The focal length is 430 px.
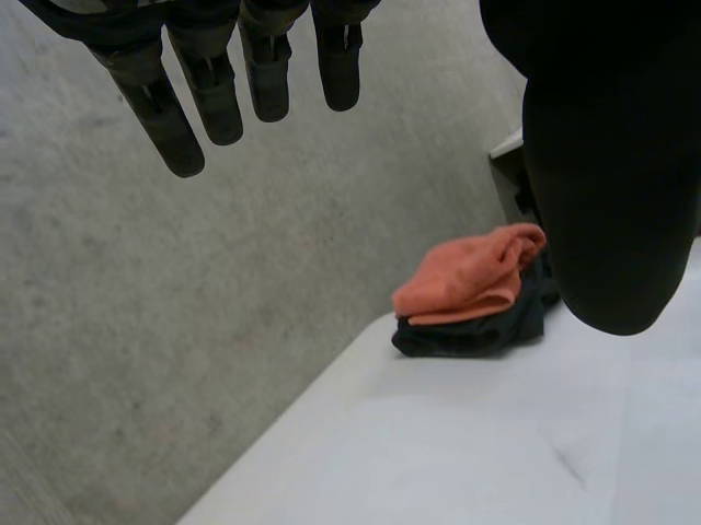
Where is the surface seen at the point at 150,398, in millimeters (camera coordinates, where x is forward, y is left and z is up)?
(616, 290, -192)

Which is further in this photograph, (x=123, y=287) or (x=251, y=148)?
(x=251, y=148)

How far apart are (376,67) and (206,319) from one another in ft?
3.024

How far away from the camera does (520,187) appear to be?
183.9 centimetres

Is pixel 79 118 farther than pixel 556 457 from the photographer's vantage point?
Yes

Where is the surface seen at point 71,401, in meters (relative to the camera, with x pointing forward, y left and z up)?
(0.549, 0.360, -0.175)

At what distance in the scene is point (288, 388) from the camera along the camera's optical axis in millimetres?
783

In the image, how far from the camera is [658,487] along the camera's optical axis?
0.301m

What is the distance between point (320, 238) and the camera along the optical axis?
3.060 ft

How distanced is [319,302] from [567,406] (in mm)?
549

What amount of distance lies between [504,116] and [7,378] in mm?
1962

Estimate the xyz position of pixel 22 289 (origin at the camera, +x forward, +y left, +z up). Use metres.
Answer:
(0.542, 0.419, -0.029)

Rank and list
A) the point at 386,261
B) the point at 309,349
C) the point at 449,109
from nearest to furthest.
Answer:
the point at 309,349
the point at 386,261
the point at 449,109

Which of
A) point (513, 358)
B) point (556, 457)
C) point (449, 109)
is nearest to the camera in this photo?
point (556, 457)

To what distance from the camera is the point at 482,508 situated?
0.357 metres

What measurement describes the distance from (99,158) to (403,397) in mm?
573

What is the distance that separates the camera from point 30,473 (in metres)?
0.504

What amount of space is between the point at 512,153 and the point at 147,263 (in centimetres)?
152.7

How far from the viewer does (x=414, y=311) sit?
25.15 inches

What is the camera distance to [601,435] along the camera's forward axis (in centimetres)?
36.4

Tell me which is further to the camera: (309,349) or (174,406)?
(309,349)

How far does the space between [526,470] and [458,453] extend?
3.06 inches

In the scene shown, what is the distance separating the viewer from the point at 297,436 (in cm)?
64.5
